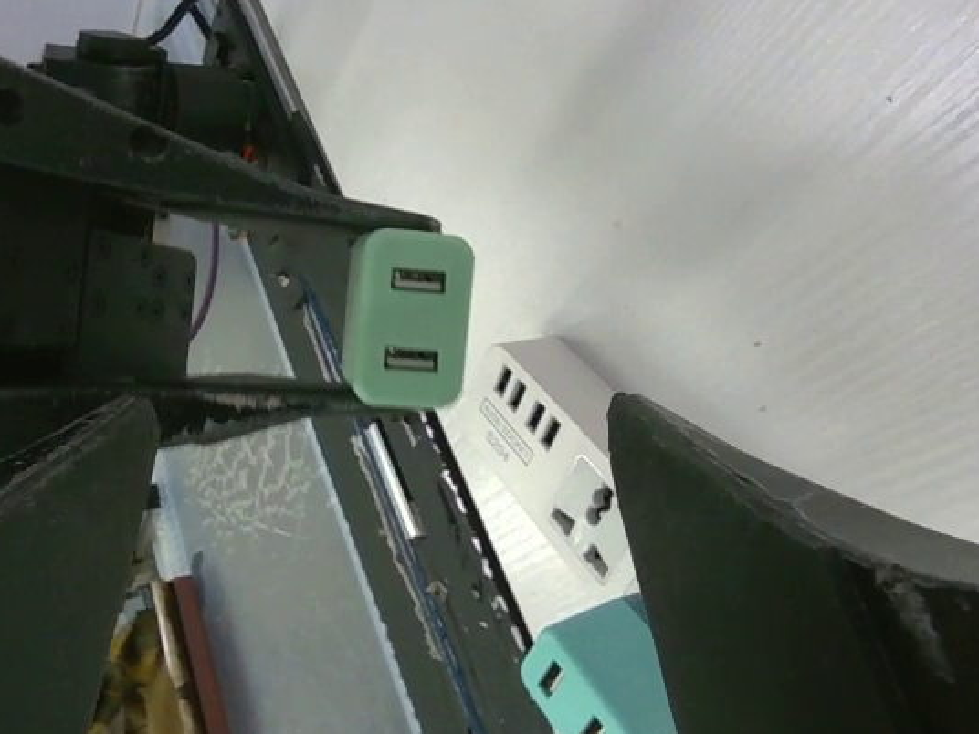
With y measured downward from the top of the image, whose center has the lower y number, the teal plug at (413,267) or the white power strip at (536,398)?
The teal plug.
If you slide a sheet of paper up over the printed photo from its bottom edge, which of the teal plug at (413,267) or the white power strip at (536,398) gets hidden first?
The white power strip.
